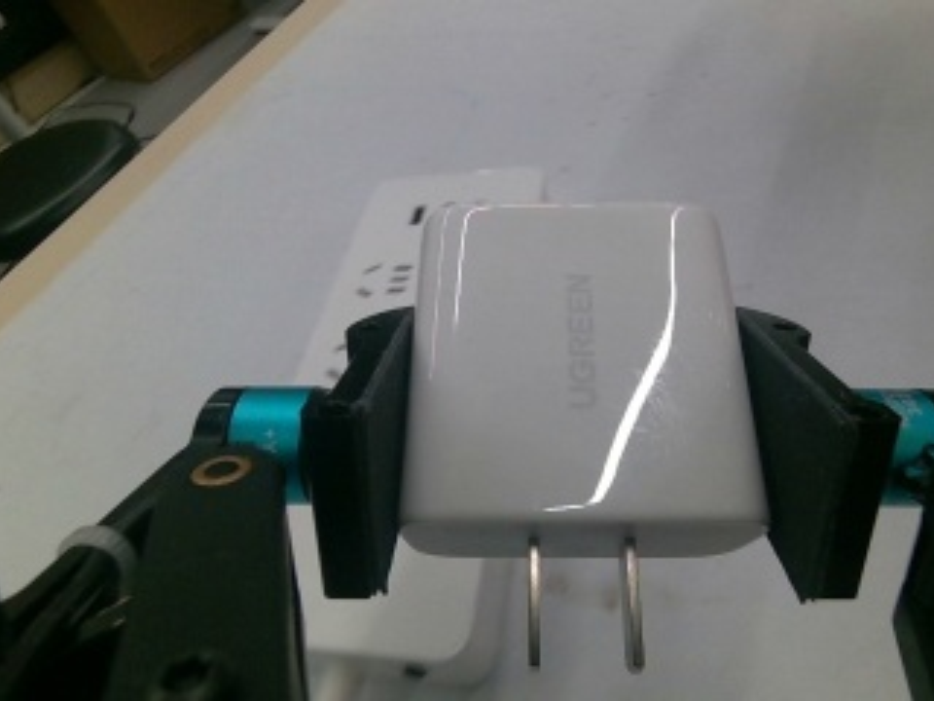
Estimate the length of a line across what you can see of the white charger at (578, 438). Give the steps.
True size: about 4.8 cm
Edge pixels: (410, 438), (754, 438)
Size in pixels = 754 - 410 = 344 px
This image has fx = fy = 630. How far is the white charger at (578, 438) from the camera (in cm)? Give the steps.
Distance = focal length * true size / size in pixels = 630 * 4.8 / 344 = 8.8 cm
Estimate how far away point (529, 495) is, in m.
0.084
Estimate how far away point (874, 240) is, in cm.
26.8
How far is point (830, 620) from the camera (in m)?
0.180
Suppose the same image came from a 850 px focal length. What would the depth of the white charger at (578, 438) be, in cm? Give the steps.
Distance = focal length * true size / size in pixels = 850 * 4.8 / 344 = 11.9 cm
